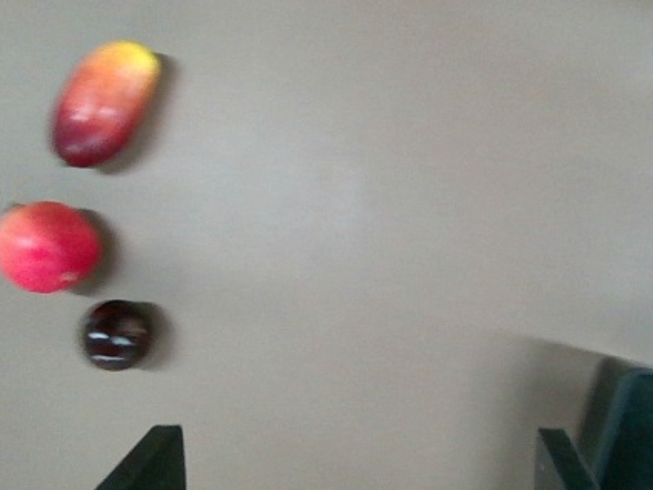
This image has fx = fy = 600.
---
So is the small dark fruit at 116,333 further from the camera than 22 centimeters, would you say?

Yes.

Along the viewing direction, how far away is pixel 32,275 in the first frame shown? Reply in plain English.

It's roughly 52.3 centimeters from the lens.

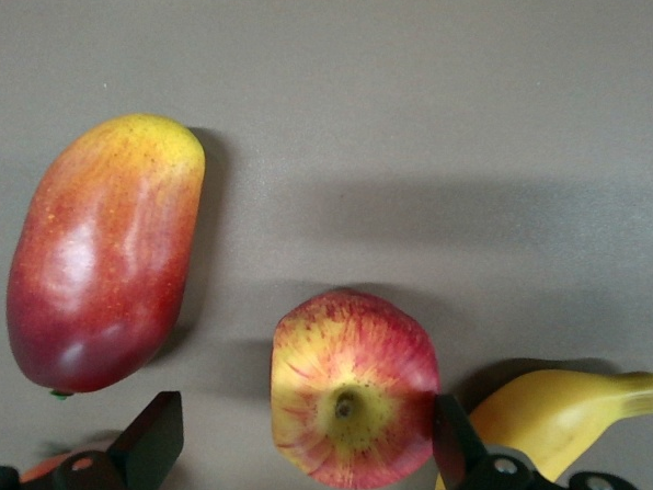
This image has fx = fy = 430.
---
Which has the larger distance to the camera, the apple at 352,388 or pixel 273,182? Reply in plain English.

Pixel 273,182, I'd say.

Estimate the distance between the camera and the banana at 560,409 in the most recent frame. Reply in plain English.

It's roughly 17.2 centimeters from the lens.

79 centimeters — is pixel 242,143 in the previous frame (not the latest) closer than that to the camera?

Yes.

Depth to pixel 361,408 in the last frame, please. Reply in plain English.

The depth is 14.5 centimeters.

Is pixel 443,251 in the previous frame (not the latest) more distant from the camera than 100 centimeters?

No.

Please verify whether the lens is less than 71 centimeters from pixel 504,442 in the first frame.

Yes.

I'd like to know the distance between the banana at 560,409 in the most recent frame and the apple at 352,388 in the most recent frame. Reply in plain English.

approx 9.6 centimeters

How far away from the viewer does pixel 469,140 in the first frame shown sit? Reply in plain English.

49.2 centimeters or so.

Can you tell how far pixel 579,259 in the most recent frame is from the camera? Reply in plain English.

19.5 centimeters or so.

